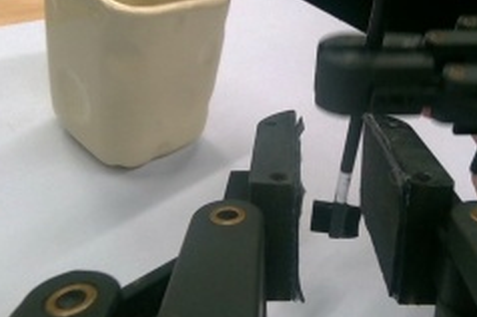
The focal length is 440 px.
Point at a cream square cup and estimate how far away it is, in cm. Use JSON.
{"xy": [141, 69], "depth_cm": 22.3}
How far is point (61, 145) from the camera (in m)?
0.27
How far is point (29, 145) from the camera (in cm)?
26.6
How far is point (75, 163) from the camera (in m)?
0.26
